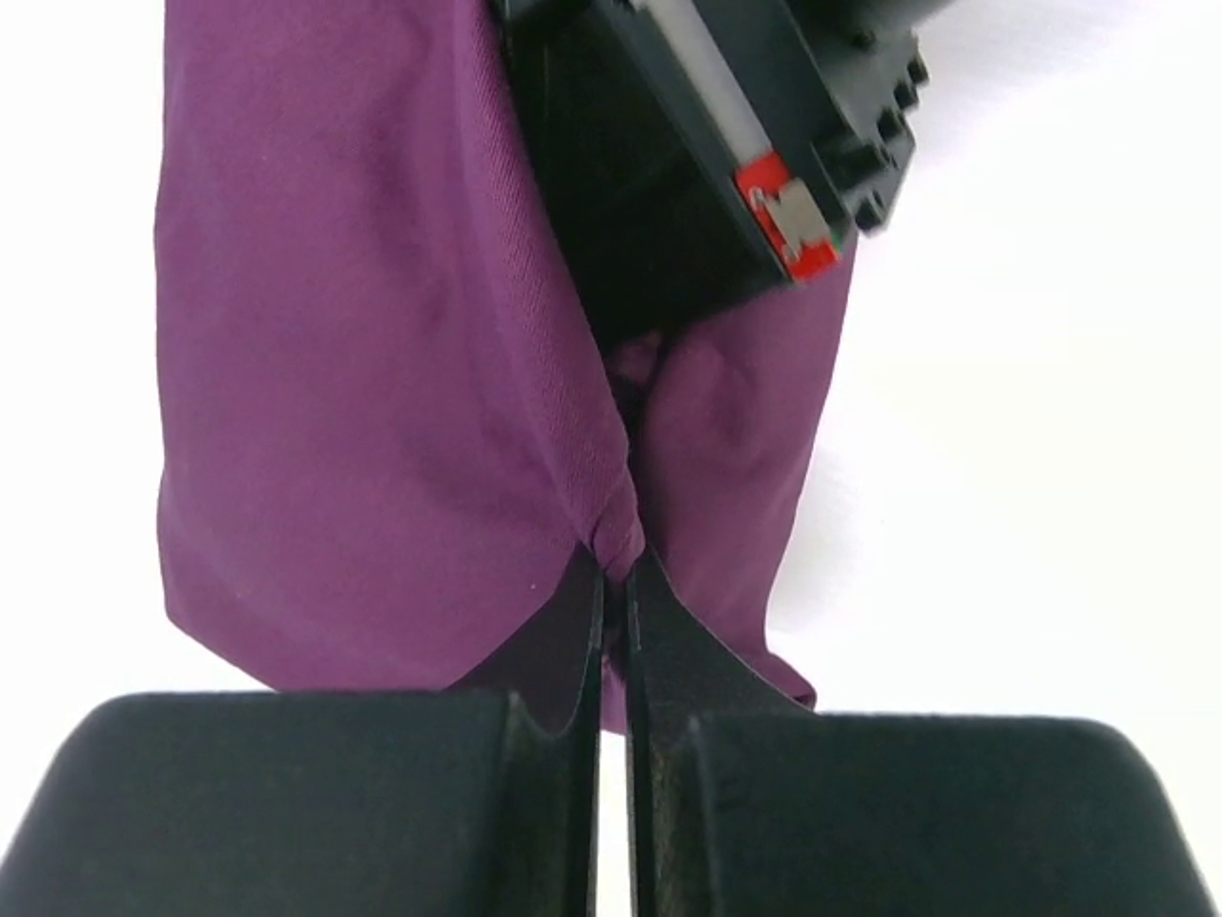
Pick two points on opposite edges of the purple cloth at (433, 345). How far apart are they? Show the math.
Real span ≈ 18.0 cm
Edge pixels: (160, 340), (834, 354)
Span in pixels = √((834 − 160)² + (354 − 340)²) = 674 px
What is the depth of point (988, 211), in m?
0.201
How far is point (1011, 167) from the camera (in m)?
0.198
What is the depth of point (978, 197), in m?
0.201
